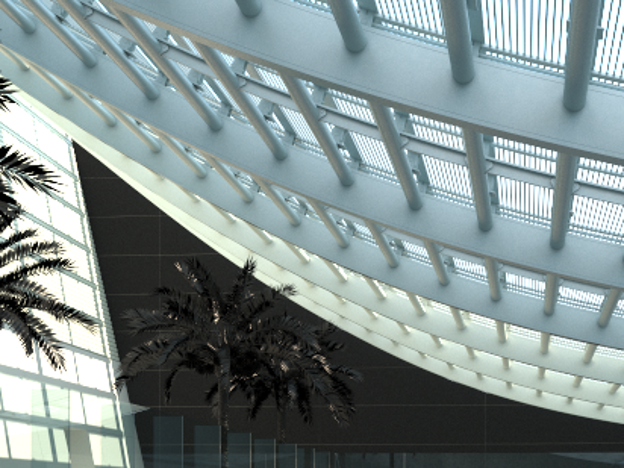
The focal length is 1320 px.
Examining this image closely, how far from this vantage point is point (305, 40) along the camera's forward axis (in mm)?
11783

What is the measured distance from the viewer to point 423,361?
41511mm

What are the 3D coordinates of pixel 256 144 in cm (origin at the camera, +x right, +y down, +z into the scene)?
(-71, -113, 1808)

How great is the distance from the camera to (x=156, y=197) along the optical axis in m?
37.5

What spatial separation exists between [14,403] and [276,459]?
16.2 meters

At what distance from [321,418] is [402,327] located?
28.6 ft

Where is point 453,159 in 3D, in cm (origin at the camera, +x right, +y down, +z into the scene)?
(154, -78, 1462)

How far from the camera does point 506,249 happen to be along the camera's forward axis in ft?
56.7

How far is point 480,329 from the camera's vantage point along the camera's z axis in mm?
29268

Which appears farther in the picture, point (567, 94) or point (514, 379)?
point (514, 379)

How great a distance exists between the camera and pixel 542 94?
11358 millimetres

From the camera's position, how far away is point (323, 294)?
36.2m

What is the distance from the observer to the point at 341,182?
1769 cm

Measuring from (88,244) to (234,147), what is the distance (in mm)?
26526

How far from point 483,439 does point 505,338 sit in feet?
43.8

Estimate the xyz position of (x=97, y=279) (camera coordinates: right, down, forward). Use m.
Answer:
(-6.87, 1.53, 43.69)

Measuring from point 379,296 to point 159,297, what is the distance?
1592cm

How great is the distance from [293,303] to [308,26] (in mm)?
31519

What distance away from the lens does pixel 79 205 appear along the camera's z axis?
4400cm
